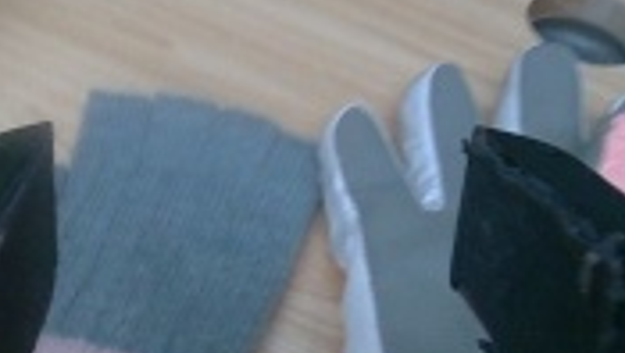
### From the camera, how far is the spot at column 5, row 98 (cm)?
28.2 cm

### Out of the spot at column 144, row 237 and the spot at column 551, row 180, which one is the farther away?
The spot at column 144, row 237

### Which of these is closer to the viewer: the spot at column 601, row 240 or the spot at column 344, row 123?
The spot at column 601, row 240

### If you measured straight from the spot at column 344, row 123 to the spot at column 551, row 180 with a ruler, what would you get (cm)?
17.3 cm

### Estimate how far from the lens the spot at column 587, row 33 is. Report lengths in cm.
34.0 cm

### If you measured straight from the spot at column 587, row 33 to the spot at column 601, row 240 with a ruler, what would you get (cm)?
28.4 cm

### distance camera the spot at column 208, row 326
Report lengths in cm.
22.1 cm

